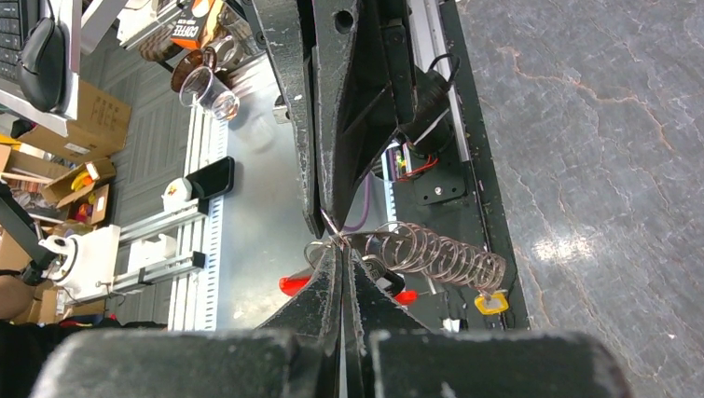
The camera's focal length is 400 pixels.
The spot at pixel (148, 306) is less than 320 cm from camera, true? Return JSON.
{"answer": true}
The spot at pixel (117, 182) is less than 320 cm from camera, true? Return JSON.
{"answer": true}
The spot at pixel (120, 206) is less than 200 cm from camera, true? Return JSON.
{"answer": false}
